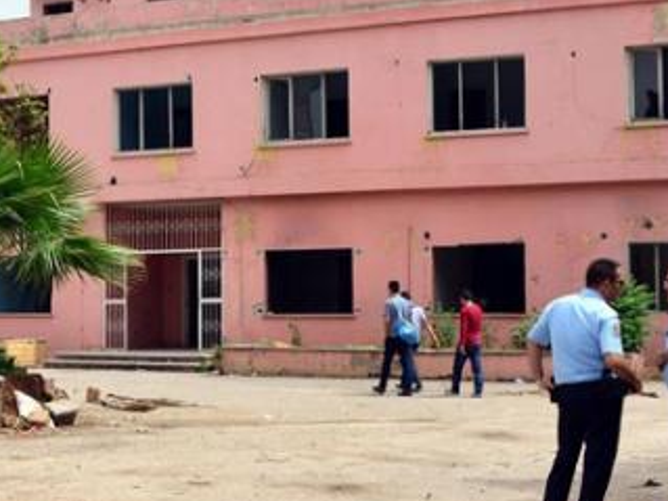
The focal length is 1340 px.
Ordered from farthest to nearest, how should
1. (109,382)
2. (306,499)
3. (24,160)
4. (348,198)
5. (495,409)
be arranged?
(348,198), (109,382), (495,409), (24,160), (306,499)

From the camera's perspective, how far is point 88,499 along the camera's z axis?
978 centimetres

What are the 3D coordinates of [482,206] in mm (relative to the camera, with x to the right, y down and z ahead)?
(2813, -834, 25977)

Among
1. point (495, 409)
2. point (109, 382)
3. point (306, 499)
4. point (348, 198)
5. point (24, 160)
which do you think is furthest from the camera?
point (348, 198)

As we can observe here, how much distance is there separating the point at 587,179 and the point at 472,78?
3.03 m

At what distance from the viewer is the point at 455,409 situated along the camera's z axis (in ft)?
58.3

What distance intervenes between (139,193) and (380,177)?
5.39 metres

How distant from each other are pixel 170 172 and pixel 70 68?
11.5ft

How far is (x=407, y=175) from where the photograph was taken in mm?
26206

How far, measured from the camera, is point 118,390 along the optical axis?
20.9 m

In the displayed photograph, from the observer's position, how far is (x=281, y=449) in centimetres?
1311

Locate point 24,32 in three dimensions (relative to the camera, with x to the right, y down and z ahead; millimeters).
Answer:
(-6933, -4874, 29719)

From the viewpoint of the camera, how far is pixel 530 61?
25557mm

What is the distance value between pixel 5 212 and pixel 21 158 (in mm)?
736

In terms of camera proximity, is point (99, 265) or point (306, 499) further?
point (99, 265)

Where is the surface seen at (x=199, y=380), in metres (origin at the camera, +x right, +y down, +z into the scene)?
(-2.35, 2.27, 23.37)

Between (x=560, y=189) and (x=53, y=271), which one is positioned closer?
(x=53, y=271)

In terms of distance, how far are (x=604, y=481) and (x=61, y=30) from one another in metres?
23.2

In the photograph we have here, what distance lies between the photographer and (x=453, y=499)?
33.1 ft

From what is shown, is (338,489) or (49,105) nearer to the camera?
(338,489)

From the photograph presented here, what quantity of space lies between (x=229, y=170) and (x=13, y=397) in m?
13.4

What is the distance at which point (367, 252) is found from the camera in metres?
26.6

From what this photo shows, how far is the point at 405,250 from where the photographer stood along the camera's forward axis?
26.3 m
